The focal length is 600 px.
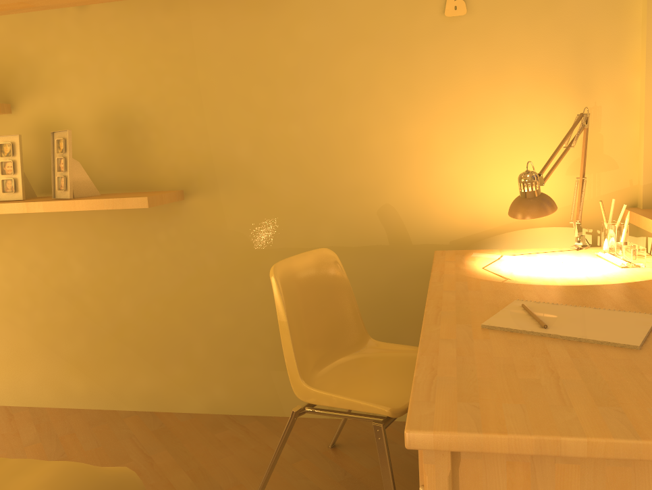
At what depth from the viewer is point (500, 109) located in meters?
2.15

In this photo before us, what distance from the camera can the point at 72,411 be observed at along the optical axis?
272 cm

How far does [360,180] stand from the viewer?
230 centimetres

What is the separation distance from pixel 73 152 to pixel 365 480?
5.78ft

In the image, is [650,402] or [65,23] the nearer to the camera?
[650,402]

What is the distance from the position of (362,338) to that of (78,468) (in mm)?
971

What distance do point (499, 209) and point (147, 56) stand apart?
1500mm

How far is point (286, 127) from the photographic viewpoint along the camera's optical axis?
232cm

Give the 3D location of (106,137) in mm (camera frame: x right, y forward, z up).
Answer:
(-911, 2487, 447)

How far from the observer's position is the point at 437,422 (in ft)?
2.80

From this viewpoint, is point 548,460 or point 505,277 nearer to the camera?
point 548,460

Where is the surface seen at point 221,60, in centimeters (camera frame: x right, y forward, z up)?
(-41, 233, 72)

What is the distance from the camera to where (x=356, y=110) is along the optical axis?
88.8 inches

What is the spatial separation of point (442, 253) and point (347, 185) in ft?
1.53

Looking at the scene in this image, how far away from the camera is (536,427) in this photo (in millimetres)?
822

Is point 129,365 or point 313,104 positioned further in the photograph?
point 129,365

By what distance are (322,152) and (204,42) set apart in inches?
24.9

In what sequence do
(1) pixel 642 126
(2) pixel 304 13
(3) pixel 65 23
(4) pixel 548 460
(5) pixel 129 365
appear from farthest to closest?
(5) pixel 129 365
(3) pixel 65 23
(2) pixel 304 13
(1) pixel 642 126
(4) pixel 548 460

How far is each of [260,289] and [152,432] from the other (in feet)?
2.42

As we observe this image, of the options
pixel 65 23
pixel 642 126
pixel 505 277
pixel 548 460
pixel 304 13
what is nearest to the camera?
pixel 548 460

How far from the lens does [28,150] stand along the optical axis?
101 inches

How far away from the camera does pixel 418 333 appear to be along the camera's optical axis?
2355 millimetres

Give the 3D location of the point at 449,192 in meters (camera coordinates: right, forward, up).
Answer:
(0.46, 2.24, 0.19)
